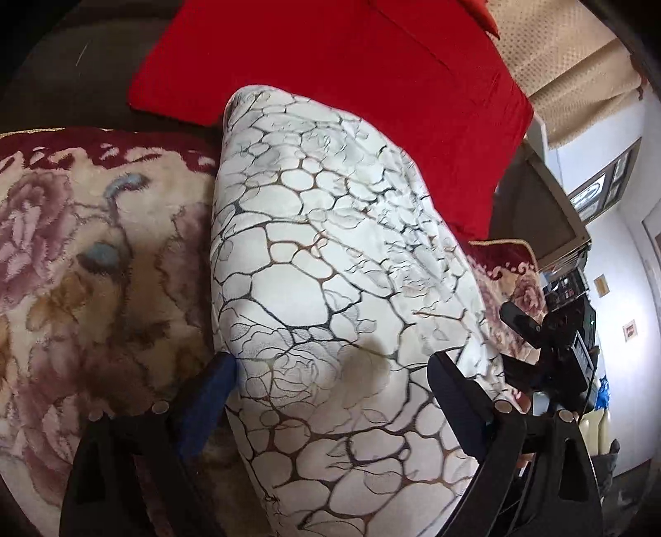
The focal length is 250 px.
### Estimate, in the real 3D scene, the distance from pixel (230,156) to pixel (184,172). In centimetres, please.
~7 centimetres

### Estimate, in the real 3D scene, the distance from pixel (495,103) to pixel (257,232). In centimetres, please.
~65 centimetres

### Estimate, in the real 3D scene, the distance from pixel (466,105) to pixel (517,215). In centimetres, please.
~68 centimetres

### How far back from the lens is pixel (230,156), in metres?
~0.19 metres

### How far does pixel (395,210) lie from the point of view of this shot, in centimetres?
~22 centimetres

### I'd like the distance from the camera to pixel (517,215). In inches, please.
~32 inches

